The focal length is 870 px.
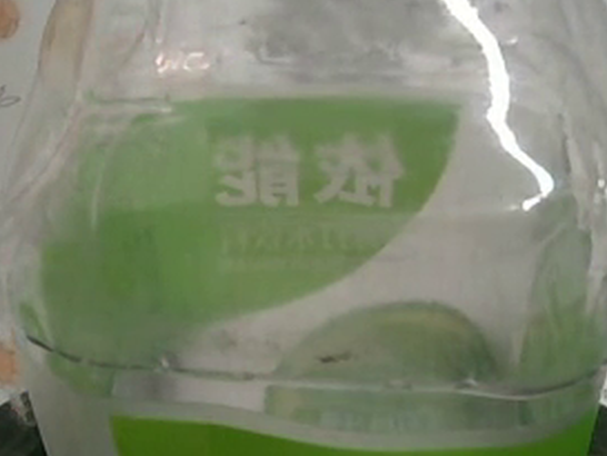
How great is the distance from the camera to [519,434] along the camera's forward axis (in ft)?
0.227

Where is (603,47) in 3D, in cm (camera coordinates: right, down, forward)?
(10.5, -6.3, 30.5)

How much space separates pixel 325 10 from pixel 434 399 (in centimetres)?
26.2

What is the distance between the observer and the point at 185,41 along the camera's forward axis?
32.3 cm

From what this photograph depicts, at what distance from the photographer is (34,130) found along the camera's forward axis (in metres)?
0.341

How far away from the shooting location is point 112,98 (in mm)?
329

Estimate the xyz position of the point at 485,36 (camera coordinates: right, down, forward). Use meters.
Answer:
(0.064, -0.067, 0.306)

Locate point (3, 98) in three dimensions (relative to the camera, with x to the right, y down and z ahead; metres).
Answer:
(-0.119, -0.051, 0.344)

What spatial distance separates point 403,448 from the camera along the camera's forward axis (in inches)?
2.68

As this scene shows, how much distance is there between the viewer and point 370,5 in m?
0.310

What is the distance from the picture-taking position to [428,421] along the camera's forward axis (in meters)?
0.067

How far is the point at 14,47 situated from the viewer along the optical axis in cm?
34.2

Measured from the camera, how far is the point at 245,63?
31.8 cm
